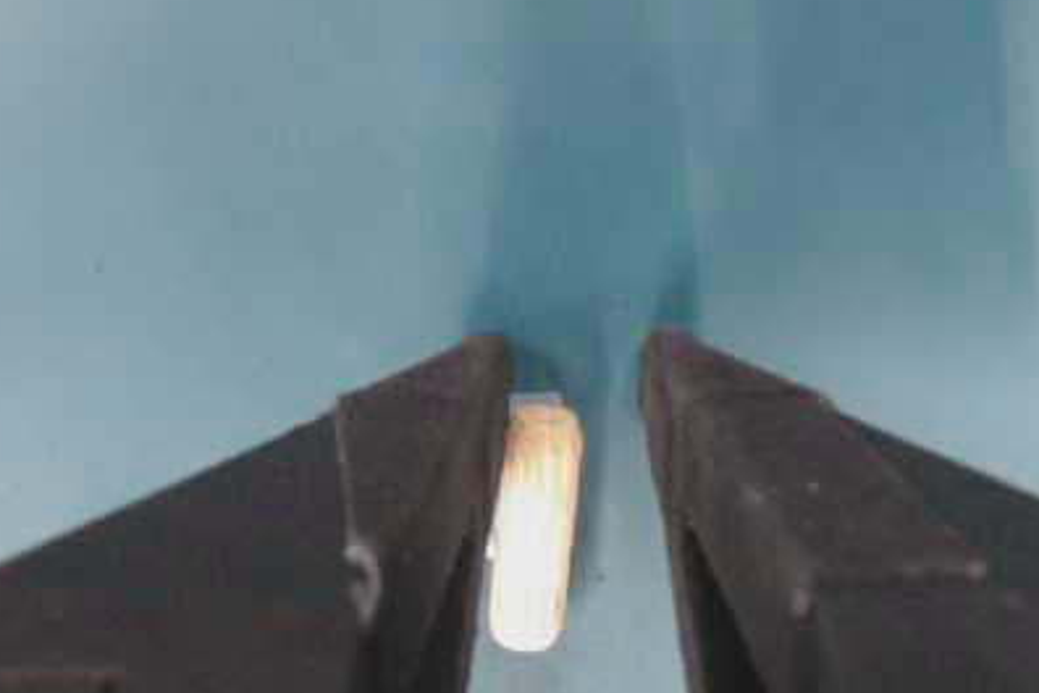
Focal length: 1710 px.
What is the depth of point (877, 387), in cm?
16.6
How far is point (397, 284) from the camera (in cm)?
16.2
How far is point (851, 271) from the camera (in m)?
0.162
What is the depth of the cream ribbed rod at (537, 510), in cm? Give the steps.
Actual size ≈ 2.4 cm
Opposite edges: (517, 649), (555, 392)
Size in the image = sqrt((555 - 517)^2 + (649 - 392)^2) = 260 px
Distance = focal length * actual size / size in the image = 1710 * 2.4 / 260 = 15.8 cm
